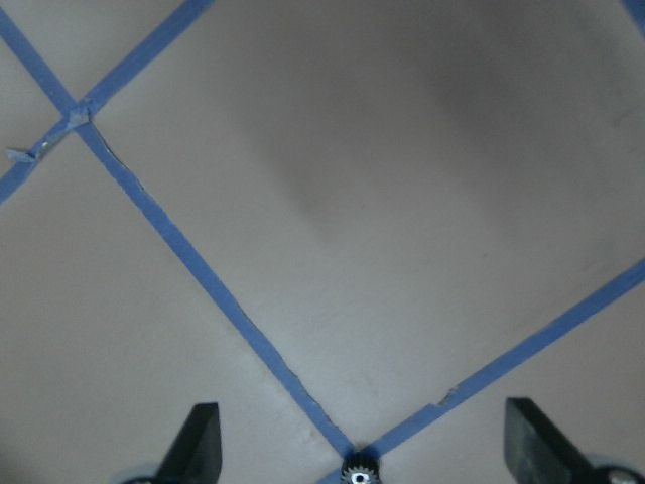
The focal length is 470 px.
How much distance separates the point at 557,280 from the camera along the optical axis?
23.9 cm

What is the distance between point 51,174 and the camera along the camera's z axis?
9.74 inches

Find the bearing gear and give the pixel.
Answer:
(357,472)

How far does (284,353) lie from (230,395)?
40mm

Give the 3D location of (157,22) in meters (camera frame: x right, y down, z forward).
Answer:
(-0.082, -0.108, 0.231)

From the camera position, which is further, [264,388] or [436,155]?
[264,388]

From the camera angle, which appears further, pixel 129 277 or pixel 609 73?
pixel 129 277

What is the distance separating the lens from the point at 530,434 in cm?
12.6

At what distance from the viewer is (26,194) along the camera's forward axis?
25.0 cm

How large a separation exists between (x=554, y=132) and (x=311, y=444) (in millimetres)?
208

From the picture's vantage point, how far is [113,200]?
0.247 m

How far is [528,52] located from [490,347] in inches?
5.81

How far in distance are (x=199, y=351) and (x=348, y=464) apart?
10.4 centimetres

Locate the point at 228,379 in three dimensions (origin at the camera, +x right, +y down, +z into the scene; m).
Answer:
(-0.053, 0.076, 0.260)

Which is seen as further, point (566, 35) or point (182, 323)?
point (182, 323)

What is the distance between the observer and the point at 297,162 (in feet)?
0.780

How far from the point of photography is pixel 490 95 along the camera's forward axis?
0.742 ft

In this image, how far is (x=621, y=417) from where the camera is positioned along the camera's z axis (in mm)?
249
